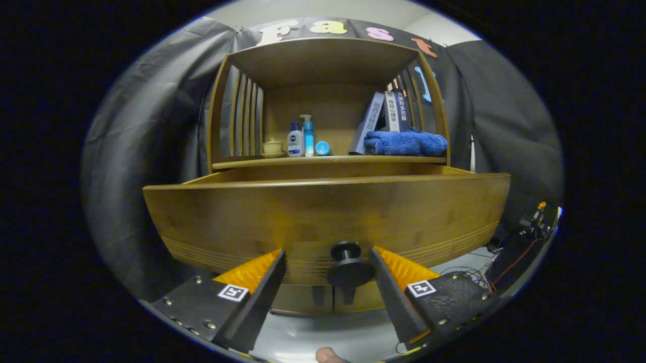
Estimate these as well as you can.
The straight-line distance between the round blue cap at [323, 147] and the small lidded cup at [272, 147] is 278 millimetres.
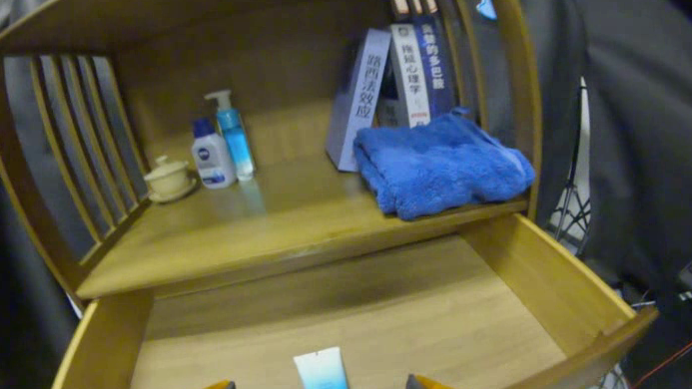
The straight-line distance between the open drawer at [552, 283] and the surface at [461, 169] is 166 millimetres.
